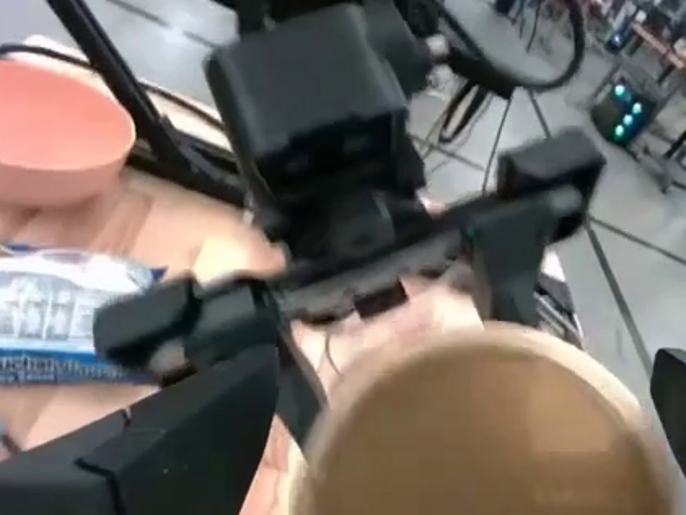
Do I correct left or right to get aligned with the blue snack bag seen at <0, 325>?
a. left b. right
a
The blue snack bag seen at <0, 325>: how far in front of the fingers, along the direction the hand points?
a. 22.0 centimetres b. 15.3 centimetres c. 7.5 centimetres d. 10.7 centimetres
a
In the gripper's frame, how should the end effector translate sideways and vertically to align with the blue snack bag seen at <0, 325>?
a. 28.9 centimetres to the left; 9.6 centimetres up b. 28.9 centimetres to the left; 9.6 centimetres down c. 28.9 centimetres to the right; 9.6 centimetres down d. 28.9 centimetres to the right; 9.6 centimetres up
b
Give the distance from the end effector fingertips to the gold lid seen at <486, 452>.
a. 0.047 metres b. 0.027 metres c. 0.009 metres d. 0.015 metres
b
